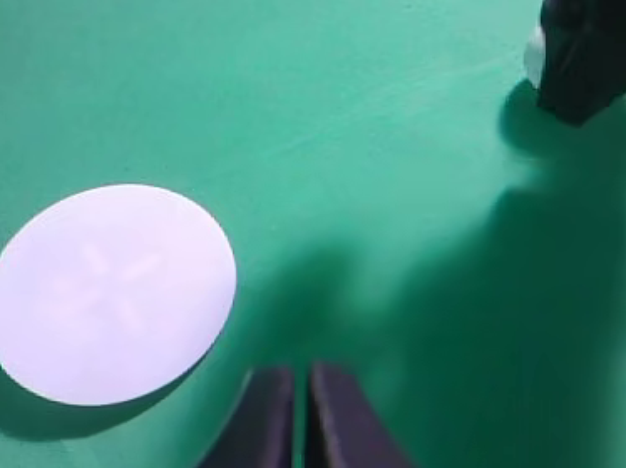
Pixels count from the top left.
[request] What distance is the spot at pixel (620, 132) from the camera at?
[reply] roughly 39.0 centimeters
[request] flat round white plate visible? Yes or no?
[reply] yes
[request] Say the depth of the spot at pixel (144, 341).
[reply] roughly 36.7 centimeters
